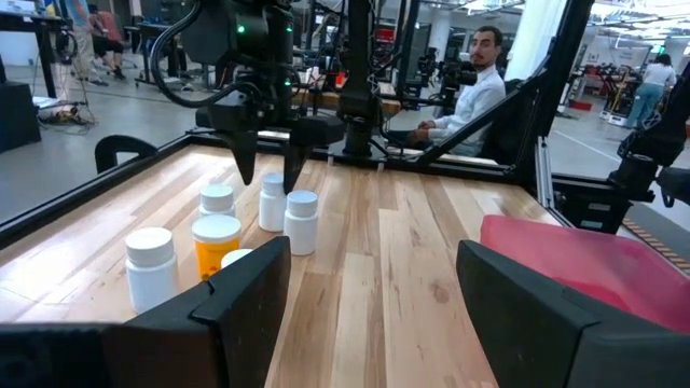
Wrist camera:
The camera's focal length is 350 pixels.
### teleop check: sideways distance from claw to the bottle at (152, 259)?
Estimate: 17.3 centimetres left.

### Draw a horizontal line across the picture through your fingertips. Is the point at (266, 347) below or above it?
The point at (266, 347) appears below the fingertips in the picture.

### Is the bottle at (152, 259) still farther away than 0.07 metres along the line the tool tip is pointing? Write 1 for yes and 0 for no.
1

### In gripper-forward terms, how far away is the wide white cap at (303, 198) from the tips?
Roughly 28.6 centimetres.

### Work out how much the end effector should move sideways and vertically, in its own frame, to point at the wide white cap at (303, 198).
Shift 6.2 centimetres left and 8.6 centimetres down.

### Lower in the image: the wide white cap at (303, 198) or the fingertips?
In the image, the fingertips appear lower than the wide white cap at (303, 198).

